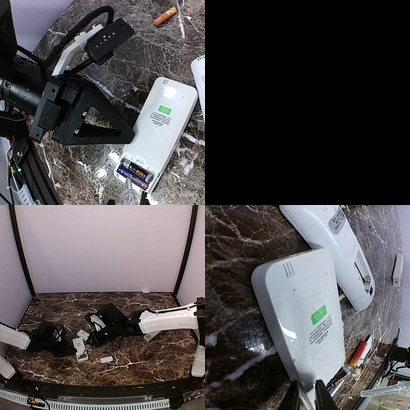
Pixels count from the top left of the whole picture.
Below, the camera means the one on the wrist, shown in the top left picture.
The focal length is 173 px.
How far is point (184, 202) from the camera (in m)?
0.174
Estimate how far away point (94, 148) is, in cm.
24.6
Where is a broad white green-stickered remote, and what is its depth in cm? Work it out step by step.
Pixel: (167, 123)
Endpoints: (134, 124), (177, 144)
Size in the image = sqrt((177 - 134)**2 + (144 - 124)**2) = 47 px
Real size ~ 5.5 cm
Distance = focal length * real size / size in the image = 173 * 5.5 / 47 = 20.2 cm
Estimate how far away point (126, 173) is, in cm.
19.7
